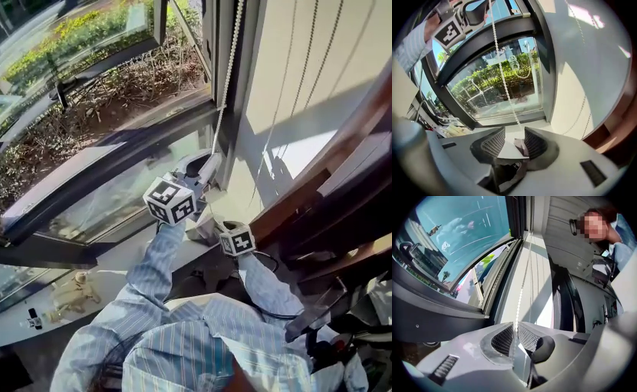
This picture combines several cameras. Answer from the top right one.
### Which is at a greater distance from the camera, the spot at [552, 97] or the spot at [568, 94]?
spot at [552, 97]

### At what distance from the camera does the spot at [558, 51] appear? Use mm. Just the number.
152

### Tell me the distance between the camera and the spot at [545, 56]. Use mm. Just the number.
207

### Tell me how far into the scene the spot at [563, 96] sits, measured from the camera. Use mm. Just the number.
206

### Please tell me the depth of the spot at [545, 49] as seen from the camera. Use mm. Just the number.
178

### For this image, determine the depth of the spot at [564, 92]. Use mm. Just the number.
195

